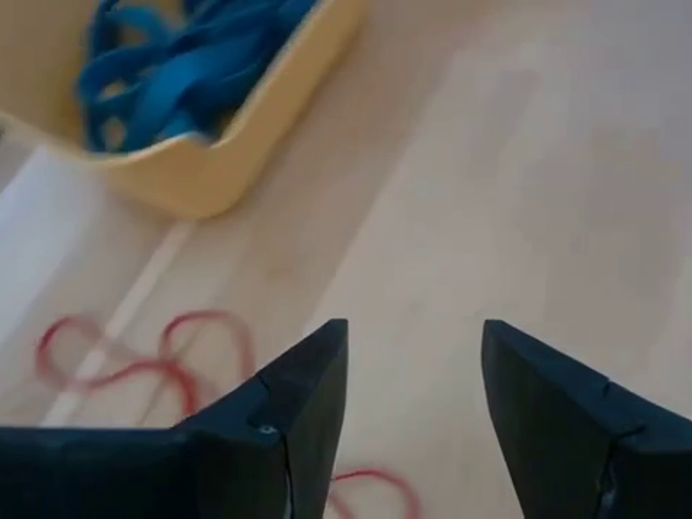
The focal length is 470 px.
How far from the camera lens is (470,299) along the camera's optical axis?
0.215 meters

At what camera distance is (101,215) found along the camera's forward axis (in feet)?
0.862

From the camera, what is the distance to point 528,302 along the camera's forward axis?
0.210 m

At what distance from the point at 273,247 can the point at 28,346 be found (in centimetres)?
13.4

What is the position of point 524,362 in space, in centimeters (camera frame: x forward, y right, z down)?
(8.2, 3.2, 1.9)

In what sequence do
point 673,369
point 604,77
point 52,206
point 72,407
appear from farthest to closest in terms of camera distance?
1. point 52,206
2. point 604,77
3. point 72,407
4. point 673,369

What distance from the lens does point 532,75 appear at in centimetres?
25.4

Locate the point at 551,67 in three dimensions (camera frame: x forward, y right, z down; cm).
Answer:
(25.4, 11.4, -10.7)

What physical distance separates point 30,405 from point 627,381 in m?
0.275

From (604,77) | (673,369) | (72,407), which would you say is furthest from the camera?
(604,77)

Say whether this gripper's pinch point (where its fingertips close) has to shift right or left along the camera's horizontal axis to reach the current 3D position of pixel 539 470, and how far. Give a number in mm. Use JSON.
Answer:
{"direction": "right", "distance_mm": 19}

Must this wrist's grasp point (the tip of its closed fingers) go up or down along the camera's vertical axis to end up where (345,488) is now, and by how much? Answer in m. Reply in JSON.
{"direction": "down", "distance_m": 0.076}

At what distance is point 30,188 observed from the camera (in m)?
0.277

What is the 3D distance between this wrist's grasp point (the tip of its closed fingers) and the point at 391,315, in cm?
10.9

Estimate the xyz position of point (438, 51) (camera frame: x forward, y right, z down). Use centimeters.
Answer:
(26.9, 5.4, -12.1)

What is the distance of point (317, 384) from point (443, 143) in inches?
7.75

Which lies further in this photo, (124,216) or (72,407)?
(124,216)

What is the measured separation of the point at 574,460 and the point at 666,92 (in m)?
0.247

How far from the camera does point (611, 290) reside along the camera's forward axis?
20.6cm

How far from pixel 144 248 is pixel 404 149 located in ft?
0.484

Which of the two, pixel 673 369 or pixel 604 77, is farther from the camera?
pixel 604 77

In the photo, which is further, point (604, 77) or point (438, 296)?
point (604, 77)

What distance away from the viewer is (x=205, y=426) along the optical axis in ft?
0.196

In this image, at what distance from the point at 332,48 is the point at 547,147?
12.6cm

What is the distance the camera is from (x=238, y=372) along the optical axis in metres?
0.219

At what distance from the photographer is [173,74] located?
22.7 cm

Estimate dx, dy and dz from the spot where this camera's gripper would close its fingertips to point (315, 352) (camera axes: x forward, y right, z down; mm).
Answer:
(-20, -20, -3)
